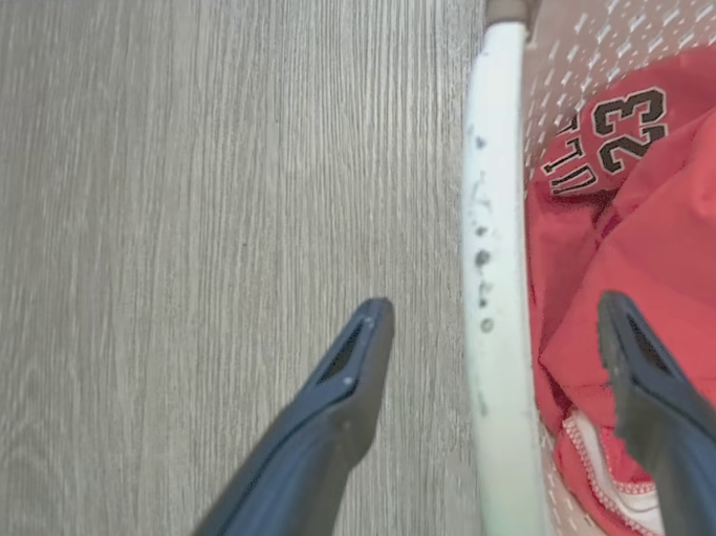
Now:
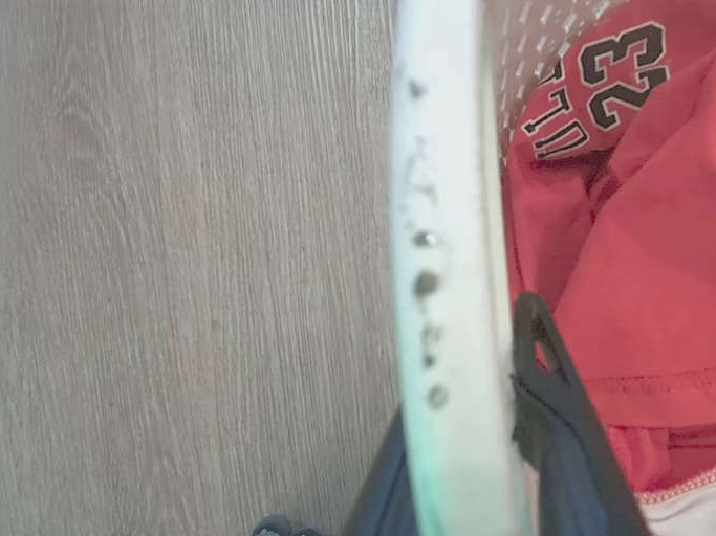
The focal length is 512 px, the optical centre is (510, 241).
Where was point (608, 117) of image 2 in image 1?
moved
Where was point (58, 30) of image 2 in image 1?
[17, 331]
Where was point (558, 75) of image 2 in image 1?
moved
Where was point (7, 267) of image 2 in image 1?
out of view
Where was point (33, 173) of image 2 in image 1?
out of view
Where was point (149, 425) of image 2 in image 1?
out of view
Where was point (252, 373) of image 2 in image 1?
out of view
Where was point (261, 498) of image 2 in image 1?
out of view
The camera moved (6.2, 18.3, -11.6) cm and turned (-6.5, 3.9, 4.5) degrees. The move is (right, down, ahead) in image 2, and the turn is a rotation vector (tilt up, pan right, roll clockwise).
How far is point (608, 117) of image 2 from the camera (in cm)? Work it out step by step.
In image 1: it moved, so can't triangulate
Depth: about 17.6 cm
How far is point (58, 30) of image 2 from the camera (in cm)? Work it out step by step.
In image 1: (17, 331)
Lens distortion: too large to triangulate
Depth: about 34.1 cm
